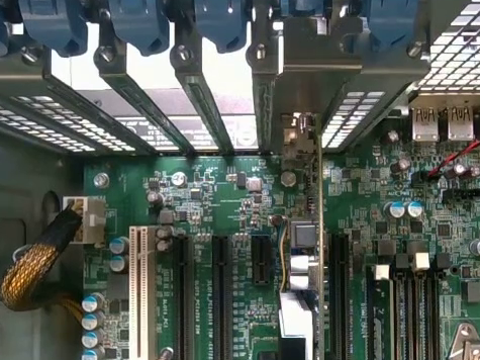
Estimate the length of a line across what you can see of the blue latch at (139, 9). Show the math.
True size ≈ 1.2 cm
Edges: (112, 15), (164, 5)
Size in pixels = √((164 - 112)² + (15 - 5)²) = 53 px
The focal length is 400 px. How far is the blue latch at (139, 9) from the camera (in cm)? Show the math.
Distance = focal length · true size / size in pixels = 400 · 1.2 / 53 = 9.1 cm
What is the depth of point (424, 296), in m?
0.21
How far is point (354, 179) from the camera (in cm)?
21.4
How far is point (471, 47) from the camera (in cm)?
13.5
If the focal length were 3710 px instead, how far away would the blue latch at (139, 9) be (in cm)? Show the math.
Distance = focal length · true size / size in pixels = 3710 · 1.2 / 53 = 84.0 cm
